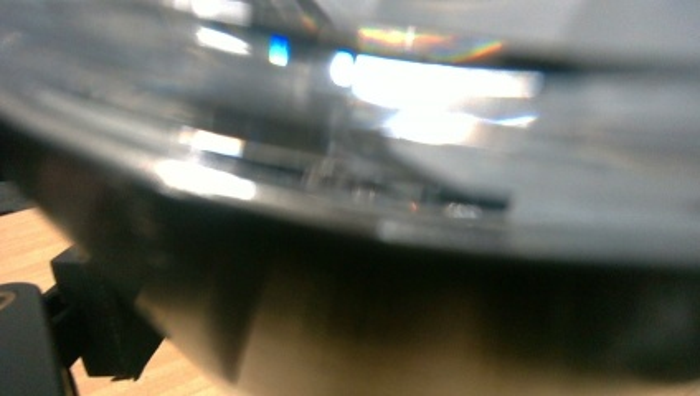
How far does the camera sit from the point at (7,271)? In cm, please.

33.4

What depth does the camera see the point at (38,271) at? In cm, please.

33.5

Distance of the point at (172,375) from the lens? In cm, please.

26.8

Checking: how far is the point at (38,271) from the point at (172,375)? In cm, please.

18.5

